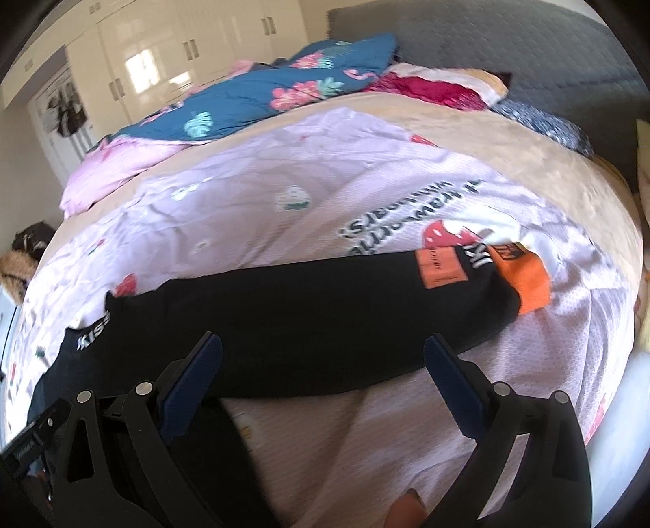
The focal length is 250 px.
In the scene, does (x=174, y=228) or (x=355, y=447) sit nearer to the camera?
(x=355, y=447)

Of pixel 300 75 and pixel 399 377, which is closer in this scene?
pixel 399 377

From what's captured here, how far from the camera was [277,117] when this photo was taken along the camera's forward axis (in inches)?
30.39

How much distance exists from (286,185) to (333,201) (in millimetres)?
109

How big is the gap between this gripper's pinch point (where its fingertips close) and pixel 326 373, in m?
0.060

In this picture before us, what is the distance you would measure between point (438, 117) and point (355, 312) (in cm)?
64.4

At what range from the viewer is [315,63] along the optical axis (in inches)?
30.54

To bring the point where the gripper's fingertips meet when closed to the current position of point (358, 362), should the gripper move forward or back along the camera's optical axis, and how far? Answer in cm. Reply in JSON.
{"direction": "forward", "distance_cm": 4.6}

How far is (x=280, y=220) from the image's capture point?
314 millimetres

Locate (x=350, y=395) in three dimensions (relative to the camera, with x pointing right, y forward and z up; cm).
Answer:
(2.0, 16.1, -9.2)

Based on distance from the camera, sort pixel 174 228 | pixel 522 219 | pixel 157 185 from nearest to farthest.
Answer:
pixel 522 219 → pixel 174 228 → pixel 157 185

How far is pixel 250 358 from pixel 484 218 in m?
0.294

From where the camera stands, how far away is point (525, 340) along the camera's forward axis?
0.149 m

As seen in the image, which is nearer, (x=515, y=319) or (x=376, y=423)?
(x=376, y=423)

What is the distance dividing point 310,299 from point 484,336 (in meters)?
0.154

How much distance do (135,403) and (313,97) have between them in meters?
1.031

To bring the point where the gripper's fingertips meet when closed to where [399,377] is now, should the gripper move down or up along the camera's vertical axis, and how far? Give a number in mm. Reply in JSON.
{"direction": "down", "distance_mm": 42}

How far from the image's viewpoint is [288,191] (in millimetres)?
367

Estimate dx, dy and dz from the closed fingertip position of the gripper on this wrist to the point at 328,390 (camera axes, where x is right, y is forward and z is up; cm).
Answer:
(0.3, 3.3, -5.2)

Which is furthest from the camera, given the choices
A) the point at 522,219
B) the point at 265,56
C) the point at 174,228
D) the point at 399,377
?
the point at 265,56

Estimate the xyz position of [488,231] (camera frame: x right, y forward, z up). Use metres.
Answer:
(0.191, 0.240, 0.041)

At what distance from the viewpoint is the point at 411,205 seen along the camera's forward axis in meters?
0.286

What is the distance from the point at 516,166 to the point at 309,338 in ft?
1.536

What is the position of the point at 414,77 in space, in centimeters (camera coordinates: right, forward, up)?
(36.3, 73.0, 75.3)

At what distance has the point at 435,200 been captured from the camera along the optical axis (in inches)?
11.14

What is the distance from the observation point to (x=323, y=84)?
0.775 metres

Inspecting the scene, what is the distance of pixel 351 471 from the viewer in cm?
11.2
